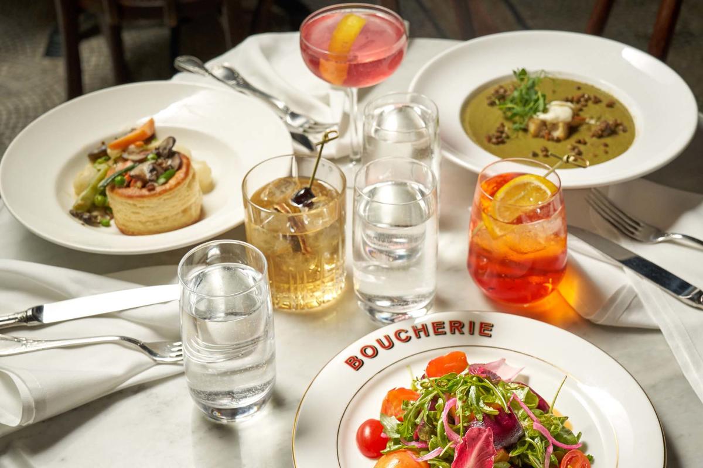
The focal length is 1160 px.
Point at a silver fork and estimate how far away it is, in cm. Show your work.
Location: (249, 90)
Opposite edges: (176, 57), (324, 130)
Span in pixels = √((324 - 176)² + (130 - 57)²) = 165 px
True span ≈ 16.7 cm
Depth = focal length × true span / span in pixels = 1160 × 16.7 / 165 = 117.4 cm
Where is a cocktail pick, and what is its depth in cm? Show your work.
Location: (307, 191)
Opposite edges: (299, 206), (331, 130)
Span in pixels = √((331 - 299)² + (206 - 130)²) = 82 px
True span ≈ 6.5 cm
Depth = focal length × true span / span in pixels = 1160 × 6.5 / 82 = 92.0 cm
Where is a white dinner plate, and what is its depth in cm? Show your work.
Location: (576, 62)
Opposite edges: (418, 73), (696, 115)
Span in pixels = √((696 - 418)² + (115 - 73)²) = 281 px
True span ≈ 28.0 cm
Depth = focal length × true span / span in pixels = 1160 × 28.0 / 281 = 115.6 cm
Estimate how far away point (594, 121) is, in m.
1.112
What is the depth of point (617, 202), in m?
1.021
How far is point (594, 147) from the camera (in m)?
1.078
